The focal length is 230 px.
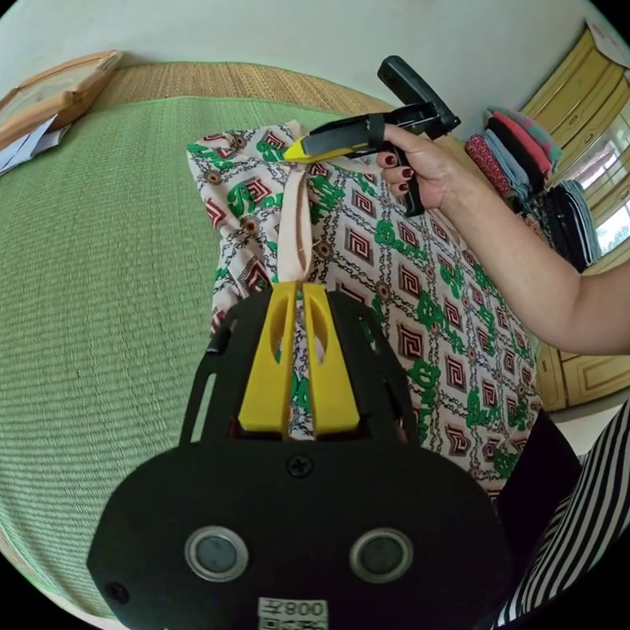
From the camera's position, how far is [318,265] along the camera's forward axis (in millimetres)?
247

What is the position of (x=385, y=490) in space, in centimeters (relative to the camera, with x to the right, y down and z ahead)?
(1.8, 4.3, 4.6)

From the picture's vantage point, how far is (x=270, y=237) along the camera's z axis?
0.225 m

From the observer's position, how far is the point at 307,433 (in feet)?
0.603

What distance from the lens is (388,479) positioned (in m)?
0.048

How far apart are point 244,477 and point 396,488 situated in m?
0.037

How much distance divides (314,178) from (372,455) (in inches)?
12.90

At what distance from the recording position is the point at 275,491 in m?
0.045

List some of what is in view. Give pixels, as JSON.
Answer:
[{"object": "floral green short sleeve shirt", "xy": [411, 302]}, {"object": "green woven mat", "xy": [85, 286]}]

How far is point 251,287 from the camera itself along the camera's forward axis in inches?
7.82

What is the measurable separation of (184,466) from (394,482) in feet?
0.173

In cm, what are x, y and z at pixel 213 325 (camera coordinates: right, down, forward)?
(-8.4, 1.0, 17.9)

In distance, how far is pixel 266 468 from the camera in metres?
0.049

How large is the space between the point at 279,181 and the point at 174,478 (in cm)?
29.6

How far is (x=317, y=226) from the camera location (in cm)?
26.3
